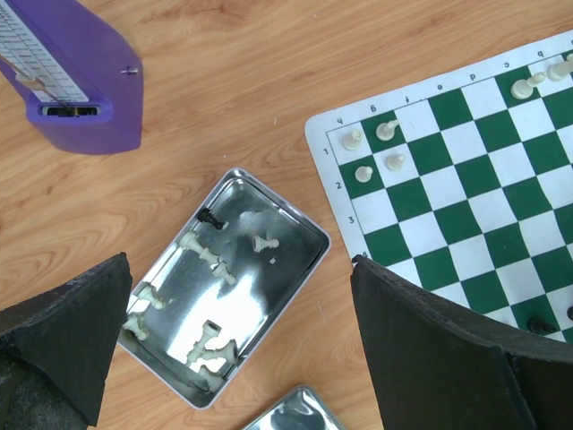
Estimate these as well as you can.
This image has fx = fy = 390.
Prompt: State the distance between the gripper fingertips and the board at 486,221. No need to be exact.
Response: 13 inches

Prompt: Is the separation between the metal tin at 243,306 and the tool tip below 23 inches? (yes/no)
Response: yes

